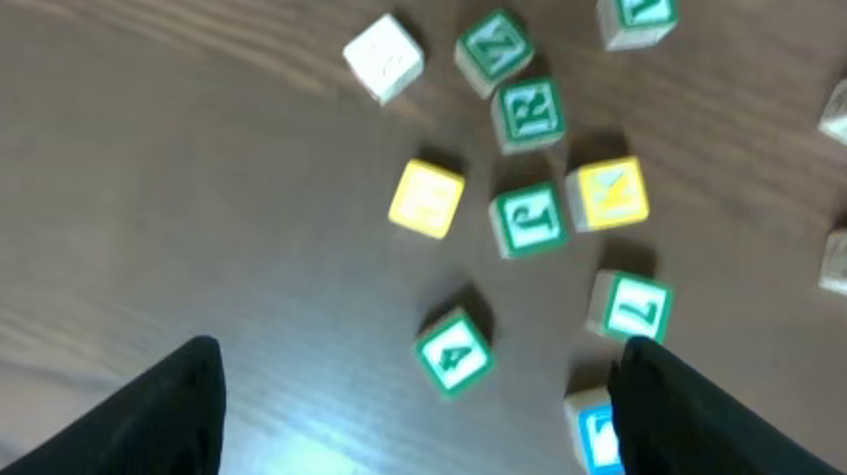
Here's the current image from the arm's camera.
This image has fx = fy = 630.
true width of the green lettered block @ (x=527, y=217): 3 cm
